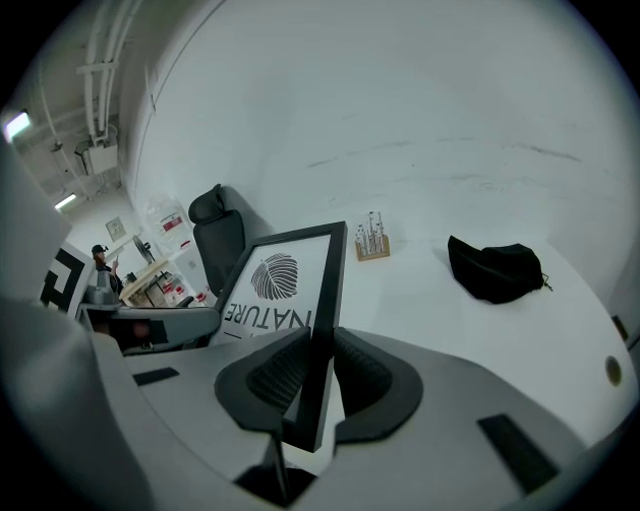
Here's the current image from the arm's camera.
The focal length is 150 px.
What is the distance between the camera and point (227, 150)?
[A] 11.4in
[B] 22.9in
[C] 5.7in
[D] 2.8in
B
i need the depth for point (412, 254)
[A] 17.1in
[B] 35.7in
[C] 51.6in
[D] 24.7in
A
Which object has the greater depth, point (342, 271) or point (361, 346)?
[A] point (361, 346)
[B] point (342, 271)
B
